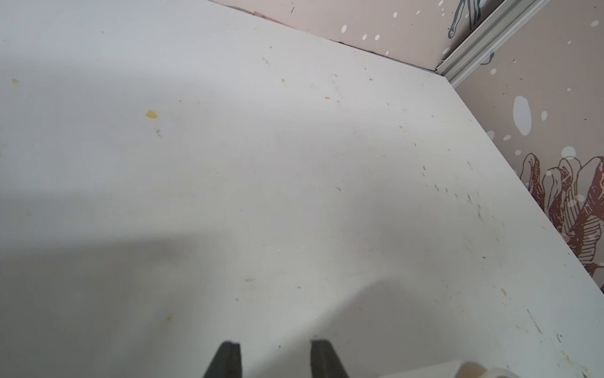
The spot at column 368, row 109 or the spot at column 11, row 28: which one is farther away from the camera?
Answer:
The spot at column 368, row 109.
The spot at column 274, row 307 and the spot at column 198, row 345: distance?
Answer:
About 4.8 centimeters.
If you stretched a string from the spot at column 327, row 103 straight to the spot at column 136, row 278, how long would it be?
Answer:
About 24.6 centimeters.
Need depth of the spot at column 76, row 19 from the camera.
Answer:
About 20.8 centimeters.
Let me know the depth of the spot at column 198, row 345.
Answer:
About 15.1 centimeters.
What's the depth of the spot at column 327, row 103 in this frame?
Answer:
About 33.1 centimeters.
